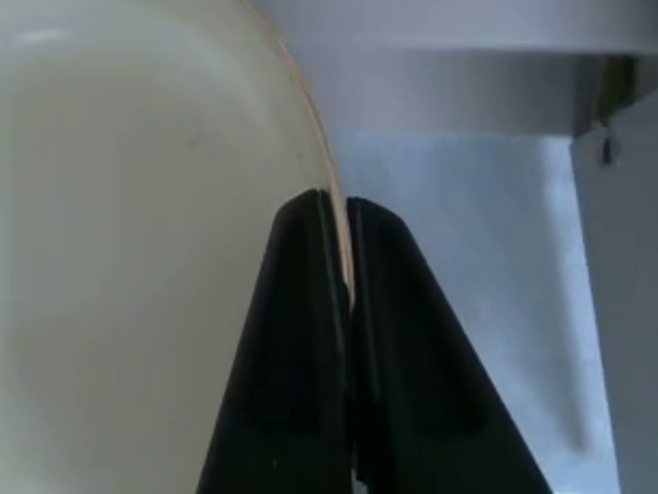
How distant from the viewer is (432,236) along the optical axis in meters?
0.847

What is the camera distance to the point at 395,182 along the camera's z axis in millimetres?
853

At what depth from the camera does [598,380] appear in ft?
2.712

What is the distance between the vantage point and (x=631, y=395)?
64.7cm

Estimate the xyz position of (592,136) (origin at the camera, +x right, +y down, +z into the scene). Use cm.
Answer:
(24.0, -10.1, 66.0)

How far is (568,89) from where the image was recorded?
0.722 meters

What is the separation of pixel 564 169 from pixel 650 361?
311mm

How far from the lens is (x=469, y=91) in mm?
731

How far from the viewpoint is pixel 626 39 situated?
0.433m

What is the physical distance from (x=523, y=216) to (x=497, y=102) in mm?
169

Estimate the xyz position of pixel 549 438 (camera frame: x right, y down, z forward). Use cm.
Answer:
(25.4, 22.4, 83.7)

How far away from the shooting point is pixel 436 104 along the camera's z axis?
0.736m

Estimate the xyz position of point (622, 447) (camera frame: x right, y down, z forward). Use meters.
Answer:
(0.277, 0.191, 0.686)

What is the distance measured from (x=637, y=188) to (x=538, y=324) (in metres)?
0.303

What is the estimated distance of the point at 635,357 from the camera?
0.620 m
